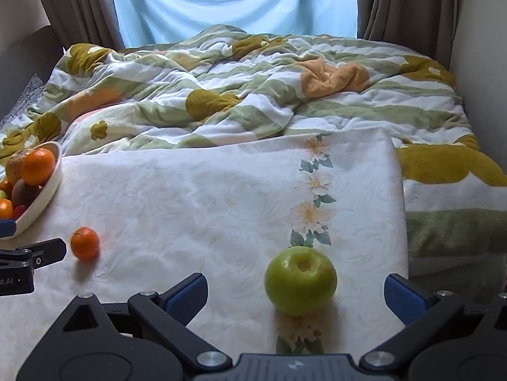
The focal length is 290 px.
Question: Reply with right or left: which side of the green apple is the mandarin on in the image?
Answer: left

Question: Given a 2.6 centimetres finger opening, is the green apple too wide?
Answer: Yes

